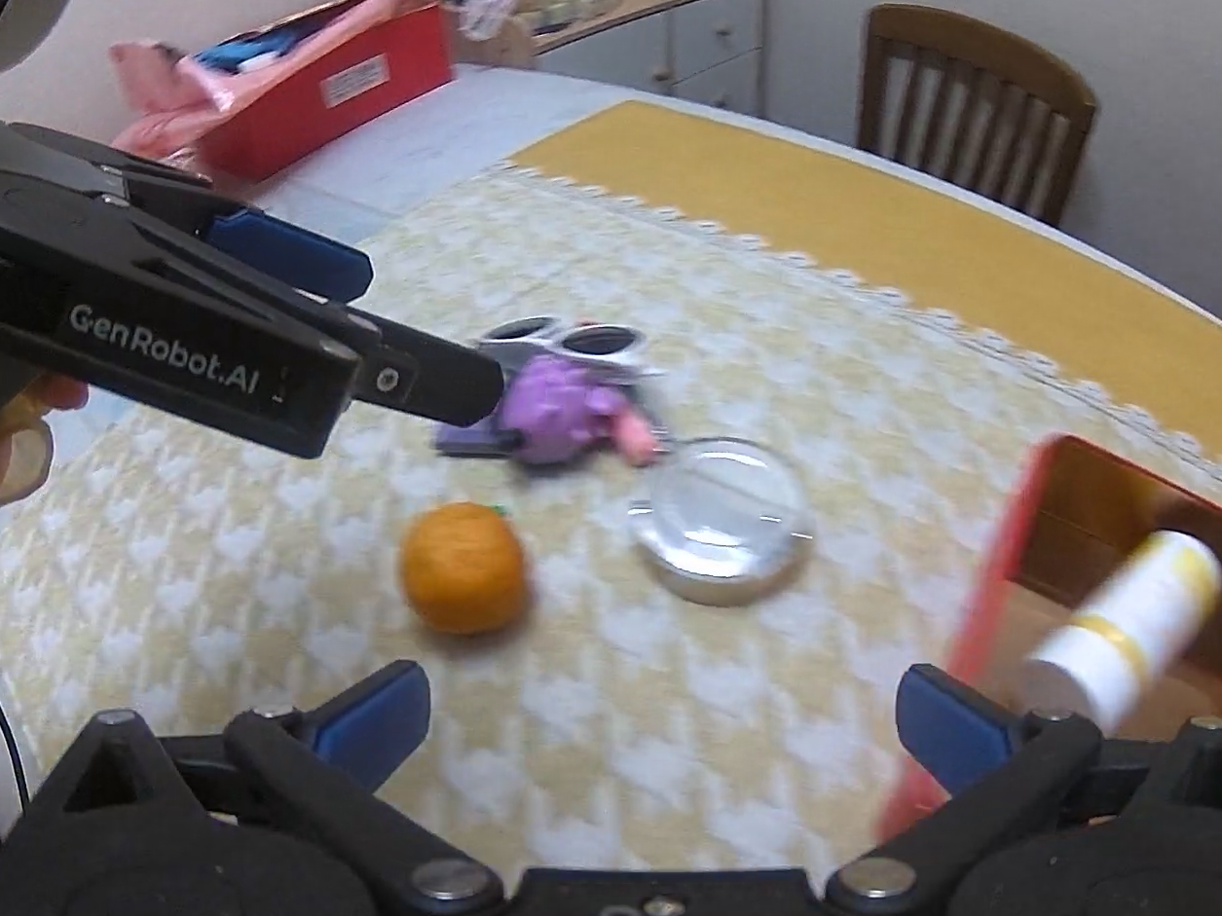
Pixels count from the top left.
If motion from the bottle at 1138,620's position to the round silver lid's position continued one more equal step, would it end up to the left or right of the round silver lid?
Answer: Left.
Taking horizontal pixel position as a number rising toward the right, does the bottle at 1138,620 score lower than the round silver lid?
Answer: No.
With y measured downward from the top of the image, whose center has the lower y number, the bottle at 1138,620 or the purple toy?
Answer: The purple toy.
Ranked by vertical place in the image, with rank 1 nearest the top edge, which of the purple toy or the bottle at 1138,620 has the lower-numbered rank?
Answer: The purple toy.
